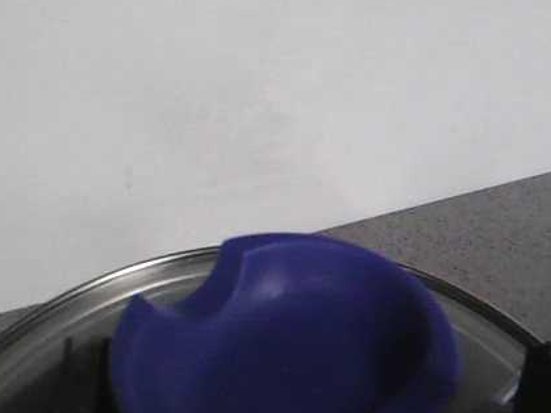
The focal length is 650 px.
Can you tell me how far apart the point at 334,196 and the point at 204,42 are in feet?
0.50

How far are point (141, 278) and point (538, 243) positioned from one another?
14.00 inches

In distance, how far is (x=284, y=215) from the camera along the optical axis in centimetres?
45.2

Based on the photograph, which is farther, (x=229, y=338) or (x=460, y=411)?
(x=460, y=411)

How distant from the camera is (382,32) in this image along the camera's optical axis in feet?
1.32

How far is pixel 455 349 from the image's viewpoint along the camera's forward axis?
11.1cm

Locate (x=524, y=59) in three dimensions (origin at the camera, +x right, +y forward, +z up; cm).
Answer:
(18.2, 46.4, 10.7)

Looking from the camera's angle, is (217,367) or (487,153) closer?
(217,367)

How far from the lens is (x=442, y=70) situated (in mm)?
439

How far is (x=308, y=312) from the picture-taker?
12.2 centimetres

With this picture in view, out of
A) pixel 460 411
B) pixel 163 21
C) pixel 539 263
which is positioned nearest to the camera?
pixel 460 411

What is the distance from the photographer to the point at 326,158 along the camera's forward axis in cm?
43.9

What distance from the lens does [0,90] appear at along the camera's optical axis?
333 millimetres

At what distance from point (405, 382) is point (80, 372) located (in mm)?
51

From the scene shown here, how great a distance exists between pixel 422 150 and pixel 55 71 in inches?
10.15

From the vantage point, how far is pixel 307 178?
1.448 ft

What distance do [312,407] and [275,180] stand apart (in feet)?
1.08

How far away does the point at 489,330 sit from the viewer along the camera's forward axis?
18.1 cm

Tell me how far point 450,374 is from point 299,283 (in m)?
0.03

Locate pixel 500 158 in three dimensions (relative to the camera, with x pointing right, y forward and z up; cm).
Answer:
(18.1, 51.1, 3.9)

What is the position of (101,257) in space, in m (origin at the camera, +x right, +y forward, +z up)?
(-0.106, 0.410, -0.031)

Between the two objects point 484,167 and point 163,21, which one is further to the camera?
point 484,167

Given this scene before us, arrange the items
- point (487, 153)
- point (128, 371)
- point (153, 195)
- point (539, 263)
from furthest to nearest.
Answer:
point (487, 153)
point (539, 263)
point (153, 195)
point (128, 371)
